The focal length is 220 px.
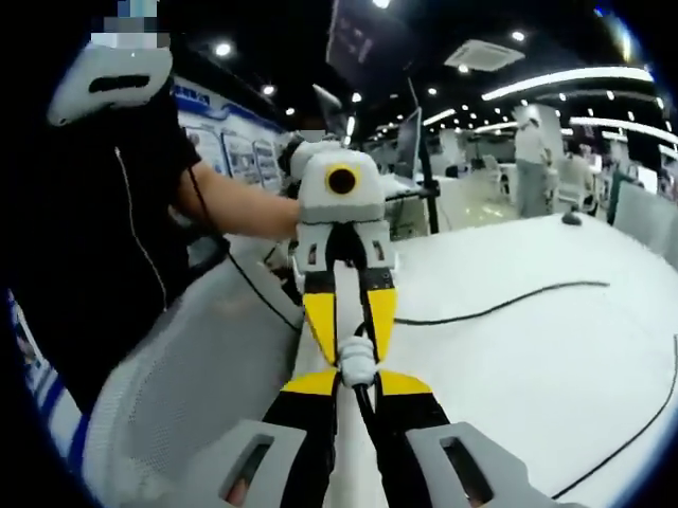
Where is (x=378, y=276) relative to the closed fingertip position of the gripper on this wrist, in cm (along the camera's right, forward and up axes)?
(1.9, 4.0, 5.2)

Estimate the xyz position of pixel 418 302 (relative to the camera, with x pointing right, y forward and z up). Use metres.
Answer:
(0.126, 0.381, -0.068)

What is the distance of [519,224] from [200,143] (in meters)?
2.872

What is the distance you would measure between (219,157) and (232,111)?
0.937 m

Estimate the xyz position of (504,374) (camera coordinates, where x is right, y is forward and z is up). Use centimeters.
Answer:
(19.4, 20.3, -13.7)

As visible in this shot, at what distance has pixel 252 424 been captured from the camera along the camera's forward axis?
0.052 meters

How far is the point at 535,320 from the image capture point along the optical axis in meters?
0.258

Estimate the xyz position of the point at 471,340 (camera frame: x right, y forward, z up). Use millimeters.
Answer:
(176, 271, -109)

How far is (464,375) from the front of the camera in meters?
0.224

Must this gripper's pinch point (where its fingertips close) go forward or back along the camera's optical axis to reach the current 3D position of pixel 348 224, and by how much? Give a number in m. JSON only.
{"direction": "forward", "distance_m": 0.086}

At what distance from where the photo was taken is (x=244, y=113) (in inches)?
106.88

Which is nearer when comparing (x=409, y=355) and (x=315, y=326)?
(x=315, y=326)

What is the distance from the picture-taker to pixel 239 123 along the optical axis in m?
2.625

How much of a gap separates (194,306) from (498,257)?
60.8 centimetres

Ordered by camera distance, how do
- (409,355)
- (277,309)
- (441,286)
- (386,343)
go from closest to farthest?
(386,343) → (409,355) → (277,309) → (441,286)

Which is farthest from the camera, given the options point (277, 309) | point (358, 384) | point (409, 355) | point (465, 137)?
point (465, 137)

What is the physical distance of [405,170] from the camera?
692mm

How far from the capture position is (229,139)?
239.5cm

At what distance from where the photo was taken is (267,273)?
0.390 meters

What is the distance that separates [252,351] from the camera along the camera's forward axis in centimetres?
26.7

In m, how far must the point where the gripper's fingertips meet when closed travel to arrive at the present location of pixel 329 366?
0.180

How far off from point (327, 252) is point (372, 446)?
19.8 centimetres

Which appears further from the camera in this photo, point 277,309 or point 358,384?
point 277,309

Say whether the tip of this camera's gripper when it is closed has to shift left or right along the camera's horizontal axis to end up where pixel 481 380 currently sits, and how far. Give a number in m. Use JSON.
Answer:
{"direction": "right", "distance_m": 0.157}

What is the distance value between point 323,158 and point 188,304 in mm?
241

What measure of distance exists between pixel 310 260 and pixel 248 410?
0.635 ft

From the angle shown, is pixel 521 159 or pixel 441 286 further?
pixel 521 159
